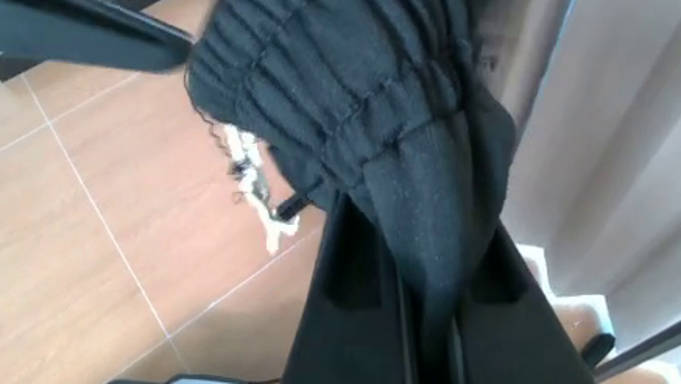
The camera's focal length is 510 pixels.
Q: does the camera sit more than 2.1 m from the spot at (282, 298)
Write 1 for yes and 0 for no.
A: 0
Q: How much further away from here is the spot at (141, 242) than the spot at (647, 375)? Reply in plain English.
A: The depth offset of the spot at (141, 242) relative to the spot at (647, 375) is 0.22 m.
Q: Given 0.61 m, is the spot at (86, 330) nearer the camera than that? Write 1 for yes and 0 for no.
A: 0
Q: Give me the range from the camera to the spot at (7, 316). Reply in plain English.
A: The estimated depth of the spot at (7, 316) from the camera is 1.27 m.
